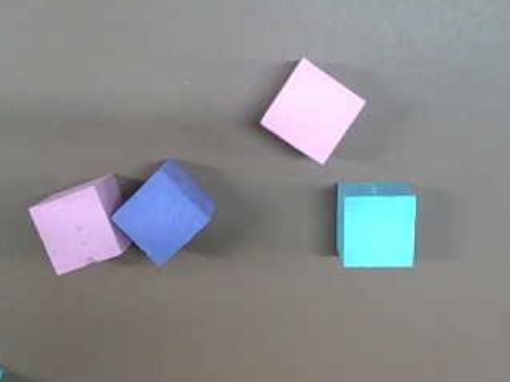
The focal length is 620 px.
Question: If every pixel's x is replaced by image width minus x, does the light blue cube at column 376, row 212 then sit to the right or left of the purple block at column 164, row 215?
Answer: left

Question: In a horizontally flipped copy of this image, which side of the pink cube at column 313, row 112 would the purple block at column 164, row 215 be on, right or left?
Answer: right

